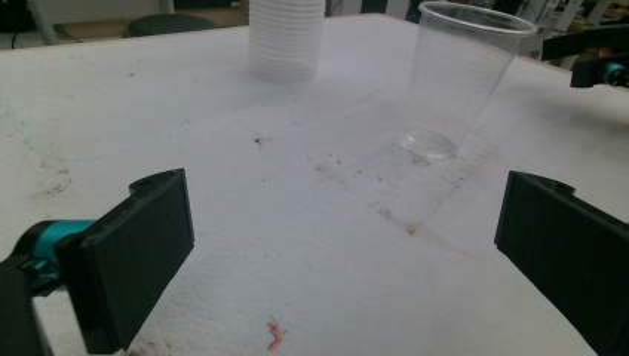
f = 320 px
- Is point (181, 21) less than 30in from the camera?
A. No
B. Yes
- A
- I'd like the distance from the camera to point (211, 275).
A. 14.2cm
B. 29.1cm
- A
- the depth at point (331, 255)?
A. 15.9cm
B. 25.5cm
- A
